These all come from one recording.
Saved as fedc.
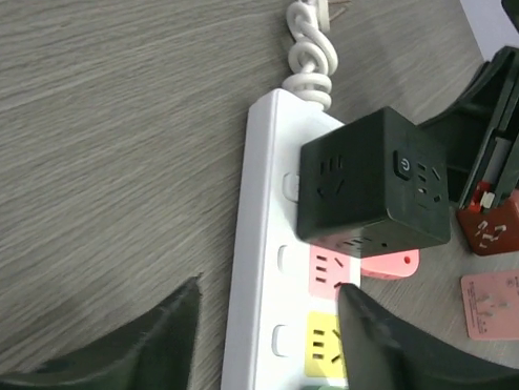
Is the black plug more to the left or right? right
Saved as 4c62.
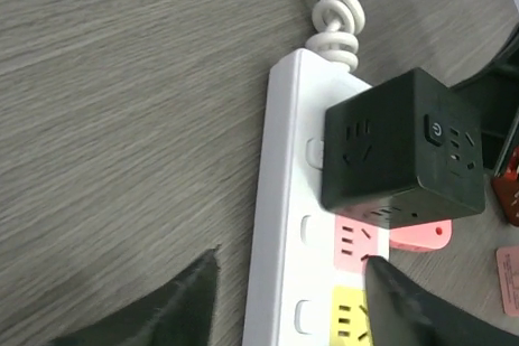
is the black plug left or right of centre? right
